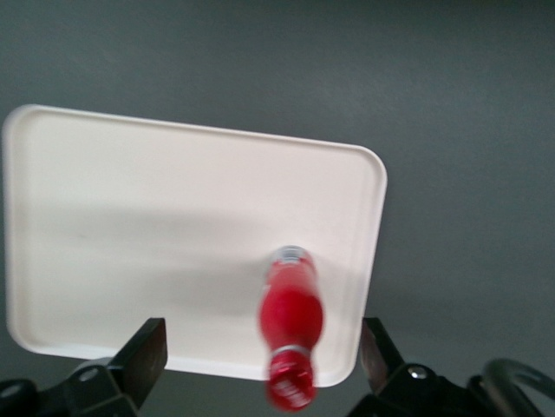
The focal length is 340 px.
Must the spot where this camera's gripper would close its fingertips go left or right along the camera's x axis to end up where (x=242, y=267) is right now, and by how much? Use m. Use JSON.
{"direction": "left", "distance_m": 0.031}

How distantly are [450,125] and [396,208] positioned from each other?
0.313 feet

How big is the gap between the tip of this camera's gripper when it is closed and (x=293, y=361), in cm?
3.8

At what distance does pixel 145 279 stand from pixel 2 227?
0.156 m

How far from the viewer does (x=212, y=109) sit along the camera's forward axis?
32.3 cm

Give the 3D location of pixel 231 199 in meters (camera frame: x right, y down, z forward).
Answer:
(-0.051, -0.010, 0.336)

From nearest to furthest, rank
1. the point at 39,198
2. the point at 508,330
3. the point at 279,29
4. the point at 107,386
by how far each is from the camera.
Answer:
the point at 107,386, the point at 279,29, the point at 39,198, the point at 508,330

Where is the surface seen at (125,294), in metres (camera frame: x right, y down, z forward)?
(-0.166, 0.091, 0.354)

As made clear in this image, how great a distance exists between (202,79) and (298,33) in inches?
3.96

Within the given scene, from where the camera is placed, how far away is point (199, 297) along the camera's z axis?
0.354 m

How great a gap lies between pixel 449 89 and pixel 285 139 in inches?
6.52

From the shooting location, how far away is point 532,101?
1.058 feet

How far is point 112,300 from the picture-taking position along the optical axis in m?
0.355

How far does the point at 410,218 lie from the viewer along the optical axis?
341 millimetres

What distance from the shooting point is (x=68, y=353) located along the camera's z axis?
0.365 metres

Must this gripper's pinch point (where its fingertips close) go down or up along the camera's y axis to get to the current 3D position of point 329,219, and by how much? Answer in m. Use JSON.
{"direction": "up", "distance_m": 0.043}

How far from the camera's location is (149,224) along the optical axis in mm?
341

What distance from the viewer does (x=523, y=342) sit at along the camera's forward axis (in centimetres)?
36.5

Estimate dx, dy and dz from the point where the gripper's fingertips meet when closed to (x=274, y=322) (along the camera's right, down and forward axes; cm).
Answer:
(0.5, 1.8, 5.5)

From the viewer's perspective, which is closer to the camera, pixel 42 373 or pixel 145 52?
pixel 145 52

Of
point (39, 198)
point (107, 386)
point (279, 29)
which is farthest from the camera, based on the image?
point (39, 198)

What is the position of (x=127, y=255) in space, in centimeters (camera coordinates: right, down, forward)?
(-16.1, 4.9, 34.6)

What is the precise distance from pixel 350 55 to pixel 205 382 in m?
0.376

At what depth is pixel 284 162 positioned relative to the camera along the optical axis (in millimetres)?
330

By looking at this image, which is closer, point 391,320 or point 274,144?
point 274,144

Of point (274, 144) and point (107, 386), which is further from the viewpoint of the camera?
point (274, 144)

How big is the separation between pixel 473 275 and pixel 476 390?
0.999ft
